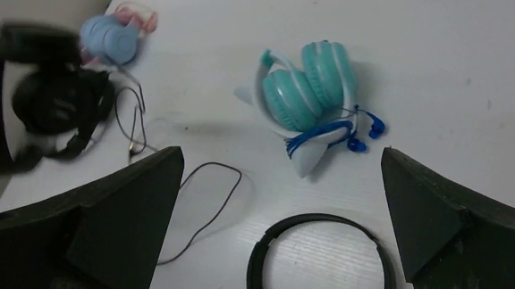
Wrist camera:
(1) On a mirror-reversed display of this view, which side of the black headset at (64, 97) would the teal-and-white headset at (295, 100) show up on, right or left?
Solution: left
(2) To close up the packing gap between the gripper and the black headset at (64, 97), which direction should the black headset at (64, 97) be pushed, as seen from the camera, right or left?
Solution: right
